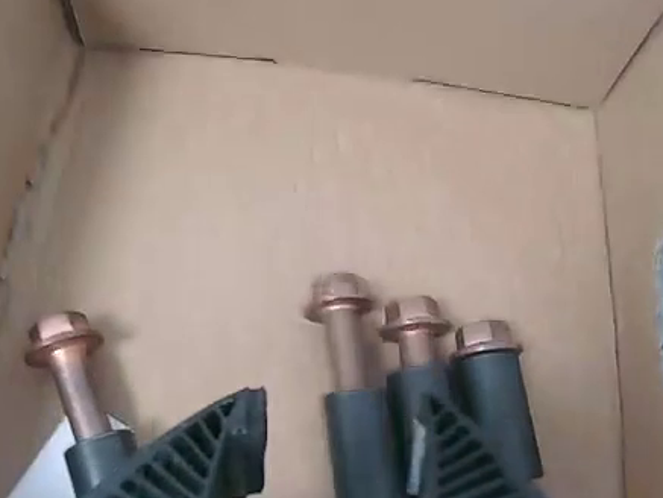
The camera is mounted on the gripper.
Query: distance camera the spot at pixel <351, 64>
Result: Approximately 24.5cm
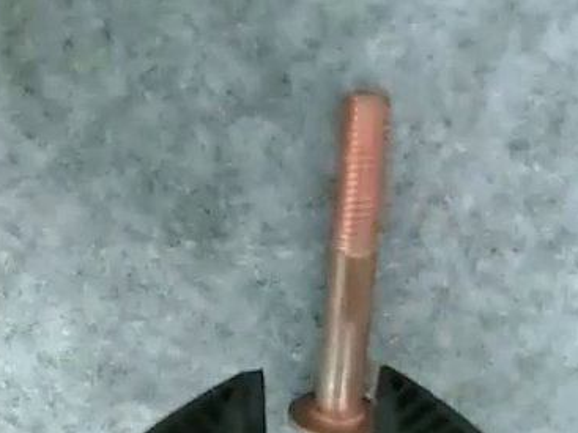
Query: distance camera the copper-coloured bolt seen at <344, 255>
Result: Approximately 14.0cm
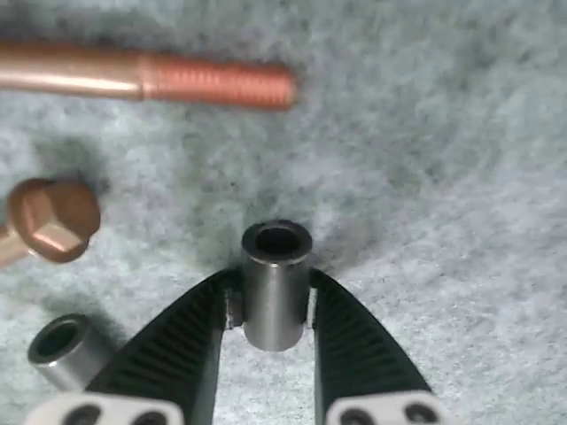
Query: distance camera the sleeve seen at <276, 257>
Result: Approximately 9.6cm
